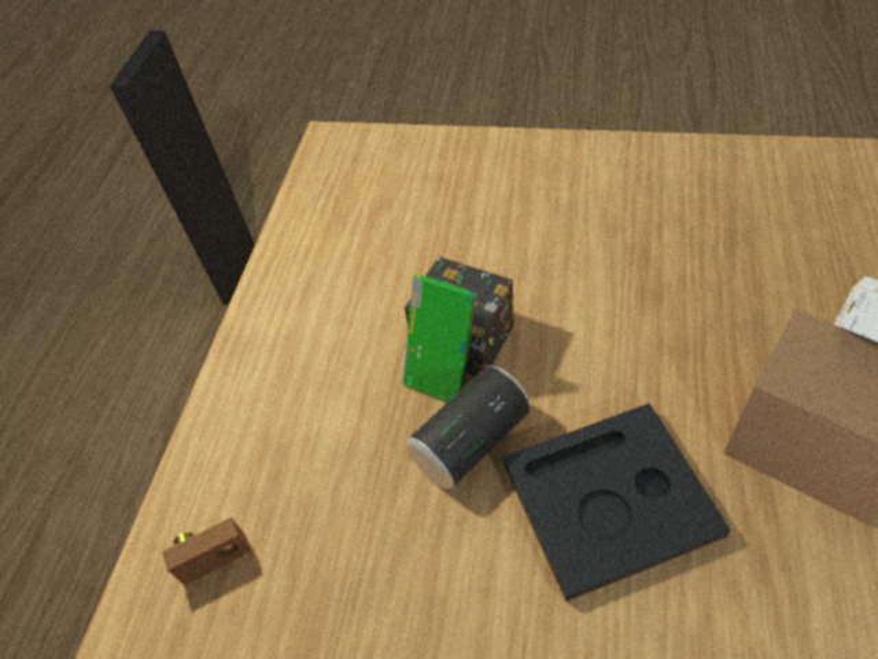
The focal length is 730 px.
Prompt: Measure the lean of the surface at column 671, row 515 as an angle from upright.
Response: about 90°

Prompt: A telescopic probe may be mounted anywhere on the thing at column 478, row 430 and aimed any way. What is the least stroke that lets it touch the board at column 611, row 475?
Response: about 1.2 cm

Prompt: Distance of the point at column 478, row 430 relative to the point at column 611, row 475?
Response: about 13.8 cm

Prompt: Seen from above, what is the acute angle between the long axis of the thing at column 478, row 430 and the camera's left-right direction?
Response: about 45°

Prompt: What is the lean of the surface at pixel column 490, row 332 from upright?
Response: about 1°

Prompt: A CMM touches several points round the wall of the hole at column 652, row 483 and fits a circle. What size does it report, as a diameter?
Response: about 3.4 cm

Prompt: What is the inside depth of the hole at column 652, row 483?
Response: about 1.3 cm

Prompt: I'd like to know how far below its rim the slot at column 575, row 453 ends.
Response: about 1.0 cm

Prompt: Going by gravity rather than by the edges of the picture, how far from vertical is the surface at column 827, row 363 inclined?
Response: about 90°

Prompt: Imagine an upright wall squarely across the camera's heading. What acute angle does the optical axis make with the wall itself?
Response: about 38°

